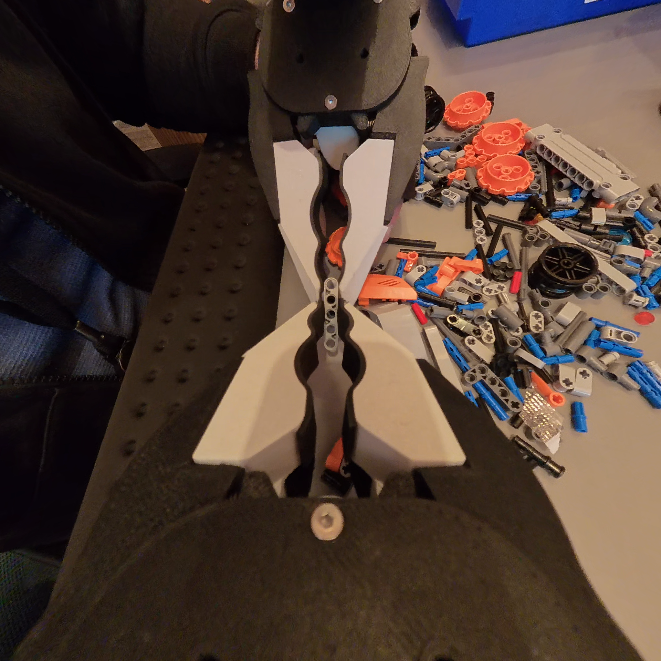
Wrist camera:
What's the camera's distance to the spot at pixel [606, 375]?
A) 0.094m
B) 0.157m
B
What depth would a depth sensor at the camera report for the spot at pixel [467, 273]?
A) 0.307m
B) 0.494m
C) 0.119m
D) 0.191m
D
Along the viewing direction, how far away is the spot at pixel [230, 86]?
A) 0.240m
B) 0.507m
A
